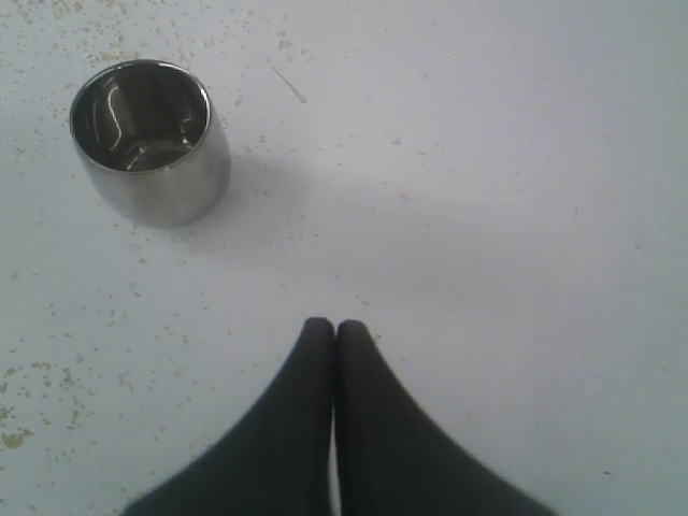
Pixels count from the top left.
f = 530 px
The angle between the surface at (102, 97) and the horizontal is 75°.
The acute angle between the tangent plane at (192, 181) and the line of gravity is 1°.
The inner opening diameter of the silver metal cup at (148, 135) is 0.067 m.
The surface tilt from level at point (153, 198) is 90°.
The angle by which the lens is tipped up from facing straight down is 23°.
